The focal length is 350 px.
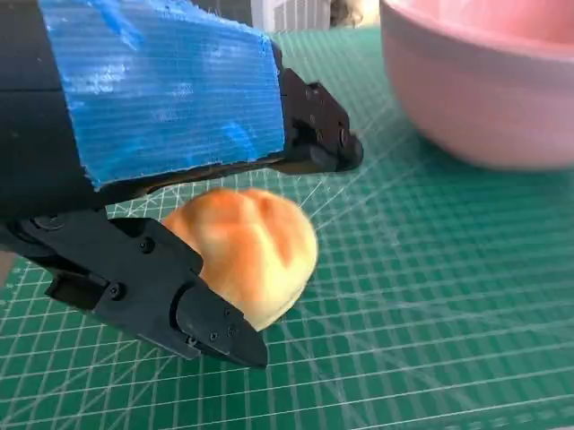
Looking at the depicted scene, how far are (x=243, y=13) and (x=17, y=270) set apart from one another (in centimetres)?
148.1

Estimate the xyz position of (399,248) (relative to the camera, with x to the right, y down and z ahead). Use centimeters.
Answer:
(6.2, 1.7, 19.1)

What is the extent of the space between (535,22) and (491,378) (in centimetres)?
27.7

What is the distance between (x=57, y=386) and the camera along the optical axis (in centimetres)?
14.5

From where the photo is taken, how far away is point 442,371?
14.7cm

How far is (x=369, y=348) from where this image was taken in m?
0.154

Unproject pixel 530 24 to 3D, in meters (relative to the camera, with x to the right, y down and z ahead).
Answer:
(0.193, -0.152, 0.275)

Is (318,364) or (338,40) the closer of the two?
(318,364)

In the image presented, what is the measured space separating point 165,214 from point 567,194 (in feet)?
0.820

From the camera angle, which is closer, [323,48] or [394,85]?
[394,85]

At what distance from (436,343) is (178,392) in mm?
113

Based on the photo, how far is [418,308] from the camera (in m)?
0.167

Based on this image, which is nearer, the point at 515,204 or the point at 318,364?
the point at 318,364

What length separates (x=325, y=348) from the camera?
0.154 meters

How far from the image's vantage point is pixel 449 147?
0.726ft

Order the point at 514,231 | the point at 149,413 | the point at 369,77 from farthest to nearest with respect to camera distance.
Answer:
the point at 369,77
the point at 514,231
the point at 149,413

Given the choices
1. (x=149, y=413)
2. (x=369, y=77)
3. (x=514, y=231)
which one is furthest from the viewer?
(x=369, y=77)

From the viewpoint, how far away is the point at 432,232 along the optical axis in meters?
0.199

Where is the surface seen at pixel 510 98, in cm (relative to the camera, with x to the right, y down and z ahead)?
(10.6, -5.6, 16.5)

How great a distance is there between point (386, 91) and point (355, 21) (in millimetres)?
2081

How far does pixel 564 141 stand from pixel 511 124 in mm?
26

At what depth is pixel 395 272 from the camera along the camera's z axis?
7.11 inches

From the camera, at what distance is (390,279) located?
0.583 feet
